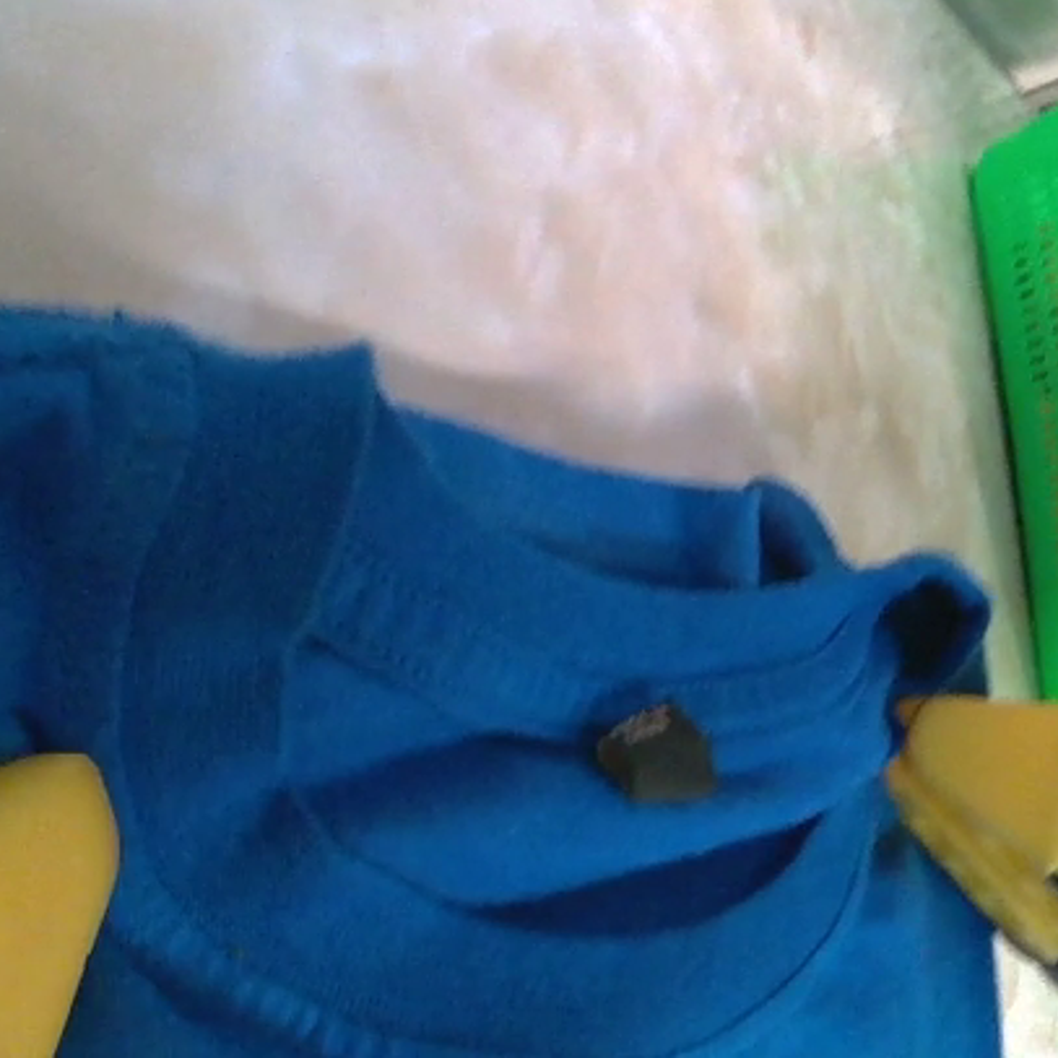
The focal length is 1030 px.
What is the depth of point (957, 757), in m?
0.206
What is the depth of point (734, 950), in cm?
16.9
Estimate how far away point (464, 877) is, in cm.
13.7
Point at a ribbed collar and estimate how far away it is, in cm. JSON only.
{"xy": [526, 656], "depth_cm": 15.0}
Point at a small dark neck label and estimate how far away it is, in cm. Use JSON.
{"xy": [656, 749], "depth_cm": 15.9}
